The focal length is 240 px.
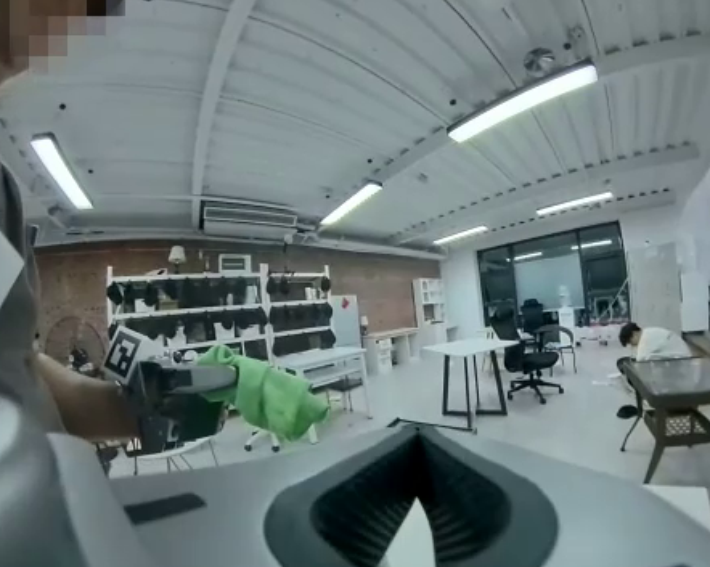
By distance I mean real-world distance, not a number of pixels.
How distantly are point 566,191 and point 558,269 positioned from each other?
1.72 metres

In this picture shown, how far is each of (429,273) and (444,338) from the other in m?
1.76

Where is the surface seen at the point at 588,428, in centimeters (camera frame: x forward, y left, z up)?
(114.8, -181.4, -115.7)

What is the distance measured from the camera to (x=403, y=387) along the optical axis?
3288 mm

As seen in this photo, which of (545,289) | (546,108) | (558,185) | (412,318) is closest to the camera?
(546,108)

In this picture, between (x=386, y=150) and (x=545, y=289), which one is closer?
(x=386, y=150)

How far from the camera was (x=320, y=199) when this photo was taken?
3.69 meters

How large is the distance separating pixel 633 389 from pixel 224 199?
5275 millimetres

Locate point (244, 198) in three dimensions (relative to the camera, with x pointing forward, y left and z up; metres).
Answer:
(3.401, 1.573, 1.196)

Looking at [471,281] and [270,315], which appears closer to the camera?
[270,315]

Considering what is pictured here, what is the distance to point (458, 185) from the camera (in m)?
3.26

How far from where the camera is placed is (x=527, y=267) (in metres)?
4.35

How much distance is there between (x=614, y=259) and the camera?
9.812ft

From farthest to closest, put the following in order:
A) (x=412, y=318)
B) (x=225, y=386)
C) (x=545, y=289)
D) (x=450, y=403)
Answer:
(x=412, y=318) → (x=545, y=289) → (x=450, y=403) → (x=225, y=386)

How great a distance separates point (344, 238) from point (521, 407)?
4128mm

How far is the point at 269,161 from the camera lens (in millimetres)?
2648

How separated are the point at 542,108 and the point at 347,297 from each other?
377.0 cm

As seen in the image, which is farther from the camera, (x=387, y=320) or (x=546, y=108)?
(x=387, y=320)

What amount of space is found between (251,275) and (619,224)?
645.4cm

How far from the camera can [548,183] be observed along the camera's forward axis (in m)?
2.75

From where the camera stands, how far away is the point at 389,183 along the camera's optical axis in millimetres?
3291

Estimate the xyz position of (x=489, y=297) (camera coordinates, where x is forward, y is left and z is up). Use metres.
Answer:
(4.882, -2.991, -0.286)

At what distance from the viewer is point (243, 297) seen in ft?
11.02
